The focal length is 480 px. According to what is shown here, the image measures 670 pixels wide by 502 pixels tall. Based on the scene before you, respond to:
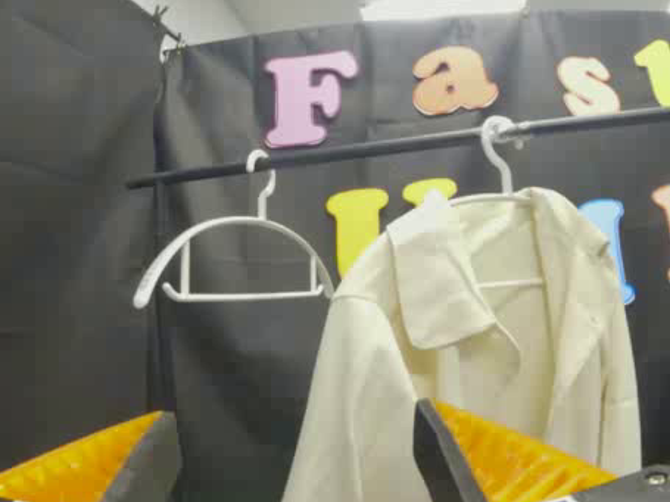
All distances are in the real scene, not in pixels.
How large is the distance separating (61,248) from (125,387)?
1.585 feet

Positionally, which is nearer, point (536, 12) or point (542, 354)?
point (542, 354)

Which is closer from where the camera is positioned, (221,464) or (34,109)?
(34,109)

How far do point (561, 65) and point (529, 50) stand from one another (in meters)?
0.12

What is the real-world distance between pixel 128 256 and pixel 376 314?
3.479 ft

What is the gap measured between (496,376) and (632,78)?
1263 millimetres

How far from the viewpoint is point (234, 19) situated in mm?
3115

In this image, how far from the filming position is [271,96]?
137.8 centimetres

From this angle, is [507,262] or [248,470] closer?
[507,262]

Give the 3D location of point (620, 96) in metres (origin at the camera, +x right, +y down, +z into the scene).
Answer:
(0.862, -0.472, 1.137)

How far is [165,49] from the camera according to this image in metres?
1.56

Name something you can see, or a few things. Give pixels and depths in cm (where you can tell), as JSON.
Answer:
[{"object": "bare white hanger", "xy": [233, 259]}, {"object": "cream shirt", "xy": [386, 430], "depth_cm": 36.5}]

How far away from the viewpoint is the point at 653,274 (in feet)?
3.33

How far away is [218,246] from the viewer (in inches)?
51.76

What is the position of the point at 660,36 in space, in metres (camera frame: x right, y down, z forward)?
(1.135, -0.749, 1.149)

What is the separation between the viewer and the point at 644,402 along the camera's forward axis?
37.65 inches

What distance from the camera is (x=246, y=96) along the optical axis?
139.0 centimetres

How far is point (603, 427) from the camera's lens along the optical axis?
0.42 meters
